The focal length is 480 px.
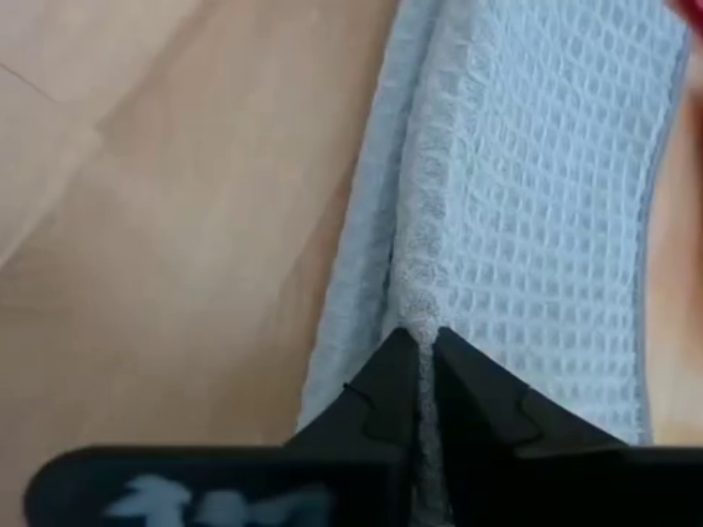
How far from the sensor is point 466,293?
5.31 inches

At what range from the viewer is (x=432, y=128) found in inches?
4.92

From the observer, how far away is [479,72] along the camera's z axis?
0.453 ft

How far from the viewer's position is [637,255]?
0.195 meters

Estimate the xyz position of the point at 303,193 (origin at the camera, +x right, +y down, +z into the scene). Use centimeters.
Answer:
(-1.1, -1.7, 11.8)

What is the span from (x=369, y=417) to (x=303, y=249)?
0.193 feet

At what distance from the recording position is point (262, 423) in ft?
0.351

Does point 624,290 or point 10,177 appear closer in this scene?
point 10,177

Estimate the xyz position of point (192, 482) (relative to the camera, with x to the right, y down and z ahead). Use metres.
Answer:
(-0.012, 0.016, 0.036)

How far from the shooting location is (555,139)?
0.551 feet

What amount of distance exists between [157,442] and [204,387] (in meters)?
0.013

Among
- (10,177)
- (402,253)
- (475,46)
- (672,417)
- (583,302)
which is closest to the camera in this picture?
(10,177)

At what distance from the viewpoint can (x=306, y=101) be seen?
12.0cm

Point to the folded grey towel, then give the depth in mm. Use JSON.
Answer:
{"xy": [519, 234], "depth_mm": 152}

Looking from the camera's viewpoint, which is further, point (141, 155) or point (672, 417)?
point (672, 417)

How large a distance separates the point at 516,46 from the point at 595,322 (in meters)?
0.103

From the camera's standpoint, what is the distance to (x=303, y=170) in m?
0.118

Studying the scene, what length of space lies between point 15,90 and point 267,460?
8.9 centimetres
